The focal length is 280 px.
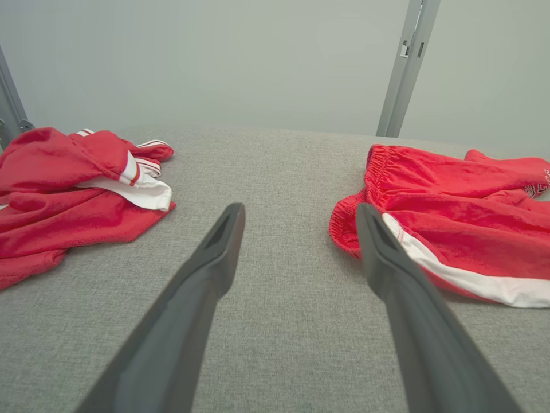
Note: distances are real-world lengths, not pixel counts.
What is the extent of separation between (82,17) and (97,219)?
0.655 metres

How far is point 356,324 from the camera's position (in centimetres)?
19.5

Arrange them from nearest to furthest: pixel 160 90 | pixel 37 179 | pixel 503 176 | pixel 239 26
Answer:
pixel 37 179
pixel 503 176
pixel 239 26
pixel 160 90

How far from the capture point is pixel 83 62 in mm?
682

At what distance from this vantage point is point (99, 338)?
18.4cm

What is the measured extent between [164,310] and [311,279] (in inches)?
6.54

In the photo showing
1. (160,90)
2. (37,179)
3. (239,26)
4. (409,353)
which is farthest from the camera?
(160,90)

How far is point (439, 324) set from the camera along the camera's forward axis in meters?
0.060

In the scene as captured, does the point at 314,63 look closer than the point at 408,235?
No

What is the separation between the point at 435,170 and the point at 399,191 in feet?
0.206

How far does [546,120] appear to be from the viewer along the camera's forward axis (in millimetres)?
760

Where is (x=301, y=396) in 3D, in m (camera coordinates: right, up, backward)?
(0.016, -0.111, -0.165)

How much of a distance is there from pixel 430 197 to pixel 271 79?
1.925 feet

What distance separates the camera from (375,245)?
8.2cm

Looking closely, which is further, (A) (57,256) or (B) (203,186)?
(B) (203,186)

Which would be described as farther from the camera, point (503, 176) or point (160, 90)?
point (160, 90)

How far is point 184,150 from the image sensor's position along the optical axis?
1.262ft

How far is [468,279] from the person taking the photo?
0.200 m

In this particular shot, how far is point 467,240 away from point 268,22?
2.107 feet

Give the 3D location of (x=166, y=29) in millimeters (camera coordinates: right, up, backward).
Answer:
(-251, 412, -645)

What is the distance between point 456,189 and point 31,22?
917 mm

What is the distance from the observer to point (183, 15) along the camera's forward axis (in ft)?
2.061

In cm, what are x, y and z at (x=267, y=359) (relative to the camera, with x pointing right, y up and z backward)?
(-0.4, -9.6, -17.8)
